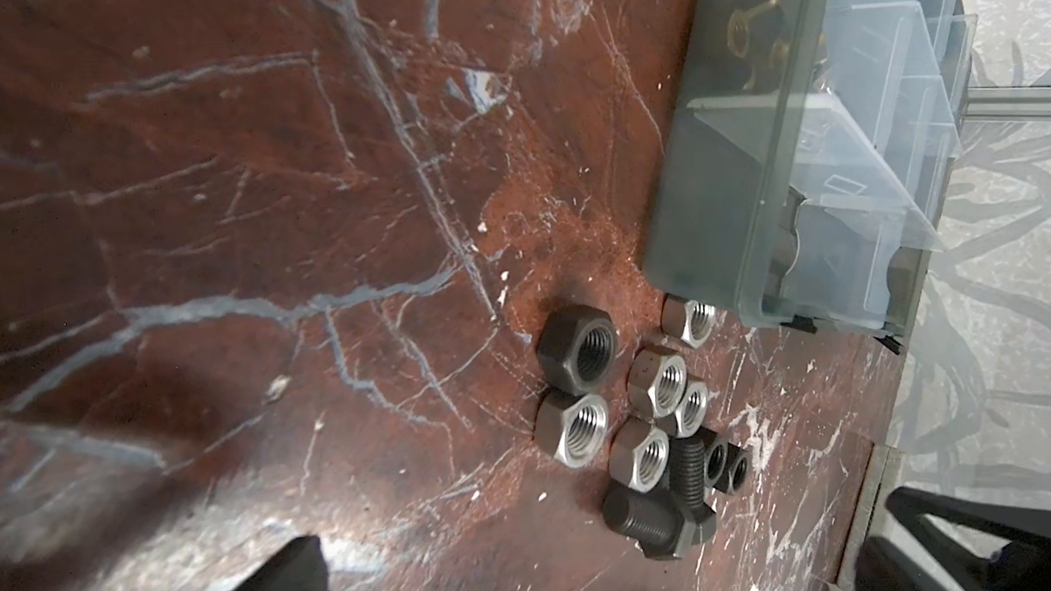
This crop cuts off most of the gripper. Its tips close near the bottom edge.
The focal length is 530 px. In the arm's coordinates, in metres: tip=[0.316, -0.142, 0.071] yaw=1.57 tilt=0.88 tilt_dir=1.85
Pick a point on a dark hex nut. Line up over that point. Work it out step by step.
Dark hex nut: pixel (579, 341)
Going straight down, the gripper lands at: (402, 442)
Error right in the picture ≈ 0.051 m
Error up in the picture ≈ 0.013 m
Picture right, in the arm's axes = (cos(yaw), sin(yaw)) = (cos(1.57), sin(1.57)) = (0.001, 1.000)
Picture up, in the arm's axes = (-sin(yaw), cos(yaw)) = (-1.000, 0.001)
Move = error right × picture right + error up × picture up = 0.051 × (0.001, 1.000) + 0.013 × (-1.000, 0.001) = (-0.013, 0.051) m
New position = tip + move = (0.316, -0.142) + (-0.013, 0.051) = (0.303, -0.091) m
Length of the move = √((-0.013)² + 0.051²) = 0.053 m
Lined up already (within 0.02 m)? 0.053 ≥ 0.02, so no
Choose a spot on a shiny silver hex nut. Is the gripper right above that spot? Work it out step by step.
Shiny silver hex nut: pixel (657, 374)
Going straight down, the gripper lands at: (402, 442)
Error right in the picture ≈ 0.098 m
Error up in the picture ≈ -0.014 m (measured in the arm's xy plane; from this camera angle, the point appears above the landing spot)
Picture right, in the arm's axes = (cos(yaw), sin(yaw)) = (cos(1.57), sin(1.57)) = (0.001, 1.000)
Picture up, in the arm's axes = (-sin(yaw), cos(yaw)) = (-1.000, 0.001)
Move = error right × picture right + error up × picture up = 0.098 × (0.001, 1.000) + (-0.014) × (-1.000, 0.001) = (0.014, 0.098) m
New position = tip + move = (0.316, -0.142) + (0.014, 0.098) = (0.330, -0.044) m
Length of the move = √(0.014² + 0.098²) = 0.099 m
Lined up (within 0.02 m)? 0.099 ≥ 0.02, so no
